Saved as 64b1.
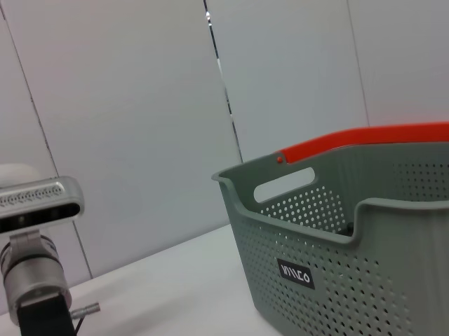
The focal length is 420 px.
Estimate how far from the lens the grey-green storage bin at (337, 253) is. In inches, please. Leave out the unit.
14.4

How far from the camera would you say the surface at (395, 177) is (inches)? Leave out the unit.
23.9

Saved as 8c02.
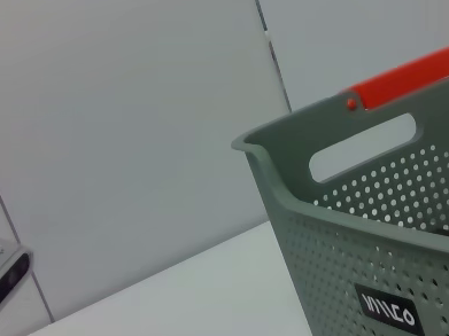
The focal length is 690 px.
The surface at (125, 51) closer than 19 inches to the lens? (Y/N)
N

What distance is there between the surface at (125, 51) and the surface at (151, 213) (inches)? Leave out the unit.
8.1

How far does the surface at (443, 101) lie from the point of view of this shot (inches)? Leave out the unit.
23.7

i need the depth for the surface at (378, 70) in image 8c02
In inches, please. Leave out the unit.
30.4

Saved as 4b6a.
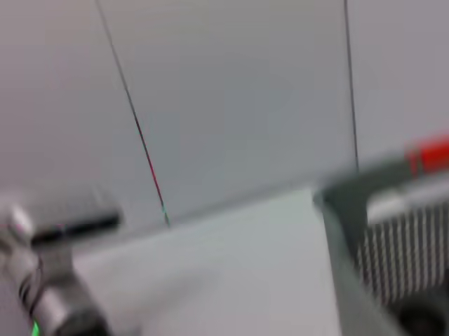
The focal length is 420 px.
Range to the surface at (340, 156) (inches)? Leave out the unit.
32.2

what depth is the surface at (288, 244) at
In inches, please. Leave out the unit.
24.6

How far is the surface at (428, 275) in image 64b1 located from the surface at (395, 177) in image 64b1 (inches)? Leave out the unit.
13.1

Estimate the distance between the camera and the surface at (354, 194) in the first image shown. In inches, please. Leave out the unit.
26.0

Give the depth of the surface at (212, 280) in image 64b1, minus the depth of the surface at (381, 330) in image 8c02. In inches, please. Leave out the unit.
11.7

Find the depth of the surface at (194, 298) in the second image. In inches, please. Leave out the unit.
30.4

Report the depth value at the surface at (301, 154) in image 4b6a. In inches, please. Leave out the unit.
32.3

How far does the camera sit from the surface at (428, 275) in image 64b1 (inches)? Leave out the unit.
11.6

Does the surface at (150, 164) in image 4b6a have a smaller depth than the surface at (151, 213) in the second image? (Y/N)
Y

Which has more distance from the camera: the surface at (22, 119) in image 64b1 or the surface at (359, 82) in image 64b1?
surface at (22, 119) in image 64b1

